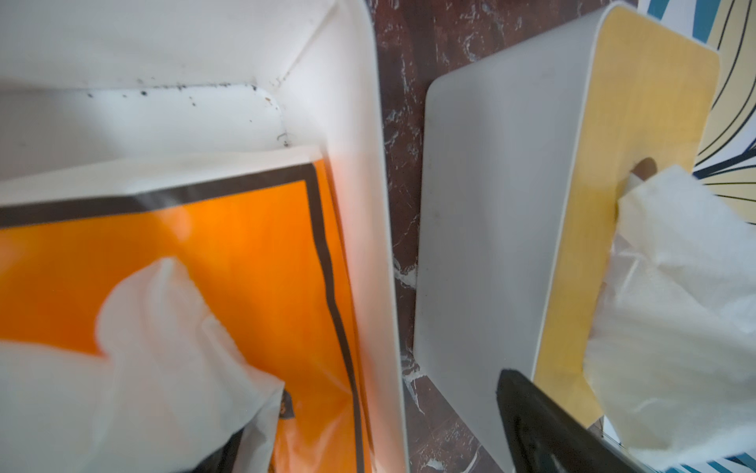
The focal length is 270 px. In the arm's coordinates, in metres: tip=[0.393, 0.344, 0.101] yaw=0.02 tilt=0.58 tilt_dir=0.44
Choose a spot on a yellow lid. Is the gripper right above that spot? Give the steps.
Yellow lid: pixel (630, 95)
Spot straight below the gripper: (373, 384)
Error right in the picture ~ 0.106 m
Error up in the picture ~ 0.096 m
Picture right, in the arm's axes = (cos(yaw), sin(yaw)) = (cos(0.02), sin(0.02)) = (1.000, 0.020)
Picture up, in the arm's axes = (-sin(yaw), cos(yaw)) = (-0.020, 1.000)
Move = error right * picture right + error up * picture up = 0.106 * (1.000, 0.020) + 0.096 * (-0.020, 1.000) = (0.104, 0.098) m
New position = tip + move = (0.393, 0.344) + (0.104, 0.098) = (0.497, 0.442) m
Distance to move = sqrt(0.104**2 + 0.098**2) = 0.143 m
Lined up (within 0.02 m)? 0.143 >= 0.02, so no
